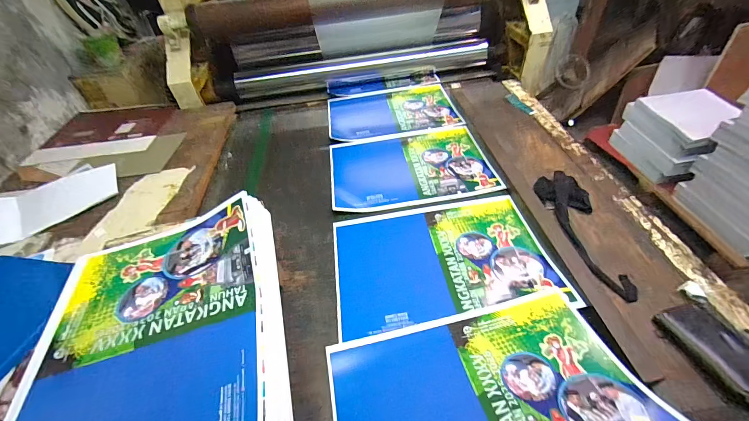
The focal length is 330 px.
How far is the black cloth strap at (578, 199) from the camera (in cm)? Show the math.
Edge pixels: (545, 176), (635, 302)
Real size ≈ 34.1 cm
Size in the image = √((635 - 545)² + (302 - 176)²) = 155 px
Distance = focal length × real size / size in the image = 330 × 34.1 / 155 = 72.6 cm
